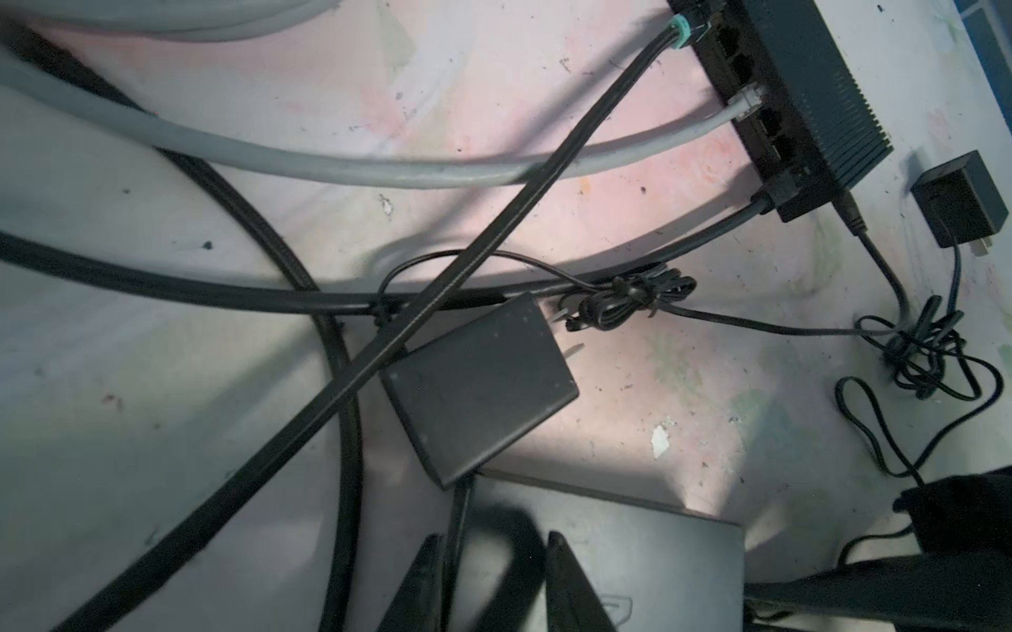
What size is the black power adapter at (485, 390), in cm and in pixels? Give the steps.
Actual span ≈ 4.9 cm
Edge pixels: (406, 432), (560, 351)
Span in the image = √((560 - 406)² + (432 - 351)²) = 174 px
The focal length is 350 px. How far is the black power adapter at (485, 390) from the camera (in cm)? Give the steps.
Distance from the camera = focal length · actual span / span in the image = 350 · 4.9 / 174 = 9.9 cm
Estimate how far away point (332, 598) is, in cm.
9.7
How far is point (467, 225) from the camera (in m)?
0.130
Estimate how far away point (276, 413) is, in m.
0.101
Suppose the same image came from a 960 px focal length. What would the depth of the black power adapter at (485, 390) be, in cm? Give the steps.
Distance from the camera = focal length · actual span / span in the image = 960 · 4.9 / 174 = 27.0 cm
